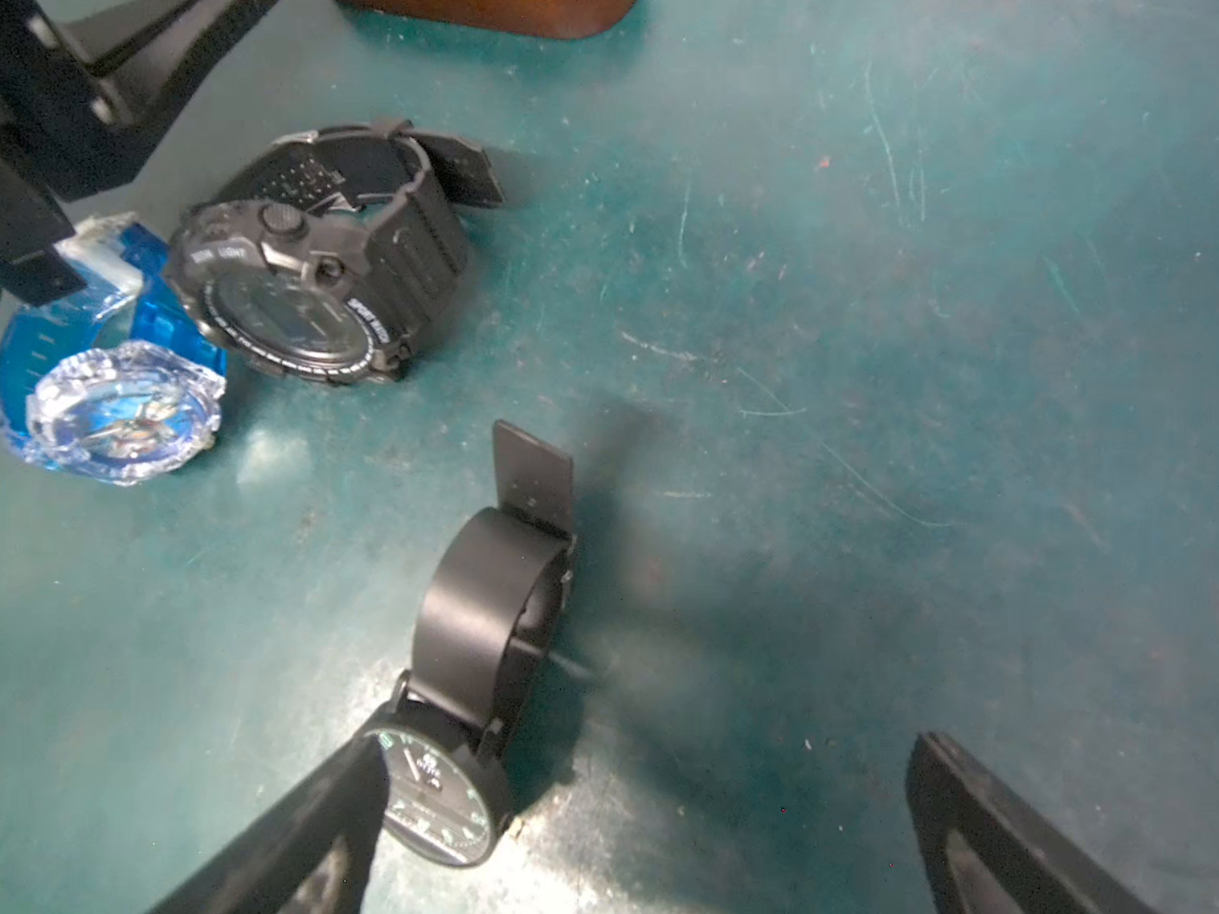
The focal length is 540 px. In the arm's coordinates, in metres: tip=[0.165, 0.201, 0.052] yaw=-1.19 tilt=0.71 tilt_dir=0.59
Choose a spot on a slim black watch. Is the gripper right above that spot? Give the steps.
Slim black watch: at (487, 626)
Where the gripper would land: (674, 714)
Error right in the image ≈ -0.035 m
Error up in the image ≈ 0.021 m
Image right, in the arm's axes = (cos(yaw), sin(yaw)) = (cos(-1.19), sin(-1.19)) = (0.372, -0.928)
Image up, in the arm's axes = (-sin(yaw), cos(yaw)) = (0.928, 0.372)
Move = error right · image right + error up · image up = -0.035 · (0.372, -0.928) + 0.021 · (0.928, 0.372) = (0.006, 0.040) m
New position = tip + move = (0.165, 0.201) + (0.006, 0.040) = (0.171, 0.241) m
Length of the move = √(0.006² + 0.040²) = 0.040 m
Lined up (within 0.02 m)? 0.040 ≥ 0.02, so no
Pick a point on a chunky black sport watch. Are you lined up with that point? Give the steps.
Chunky black sport watch: at (321, 275)
Where the gripper would land: (674, 714)
Error right in the image ≈ -0.076 m
Error up in the image ≈ 0.094 m
Image right, in the arm's axes = (cos(yaw), sin(yaw)) = (cos(-1.19), sin(-1.19)) = (0.372, -0.928)
Image up, in the arm's axes = (-sin(yaw), cos(yaw)) = (0.928, 0.372)
Move = error right · image right + error up · image up = -0.076 · (0.372, -0.928) + 0.094 · (0.928, 0.372) = (0.059, 0.105) m
New position = tip + move = (0.165, 0.201) + (0.059, 0.105) = (0.224, 0.306) m
Length of the move = √(0.059² + 0.105²) = 0.120 m
Lined up (within 0.02 m)? 0.120 ≥ 0.02, so no
